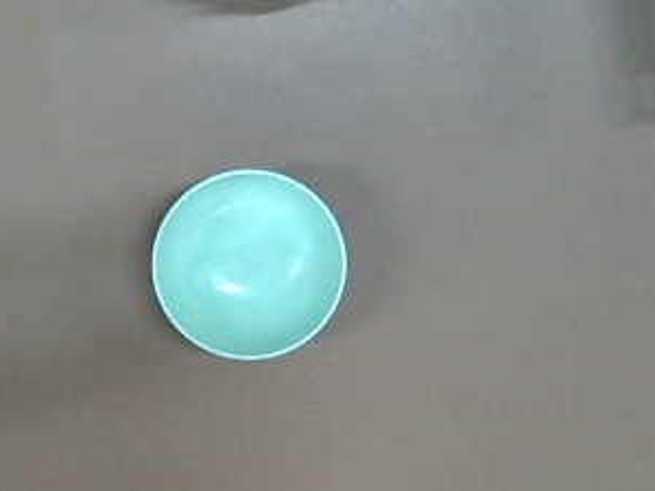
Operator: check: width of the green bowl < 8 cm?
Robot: no
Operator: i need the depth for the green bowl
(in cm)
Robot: 63.4 cm
